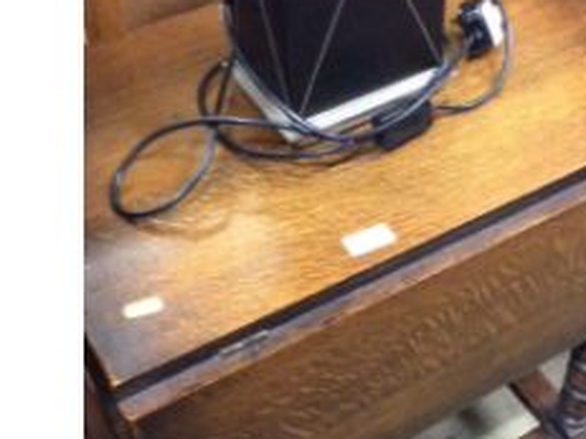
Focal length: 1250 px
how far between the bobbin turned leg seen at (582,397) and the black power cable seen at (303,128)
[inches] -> My estimate is 21.0 in.
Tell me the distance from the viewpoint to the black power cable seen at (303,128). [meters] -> That's 0.950 m.
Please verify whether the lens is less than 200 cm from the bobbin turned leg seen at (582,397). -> Yes
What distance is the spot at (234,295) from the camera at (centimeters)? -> About 87.9 cm from the camera.
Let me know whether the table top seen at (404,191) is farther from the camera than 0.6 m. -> Yes
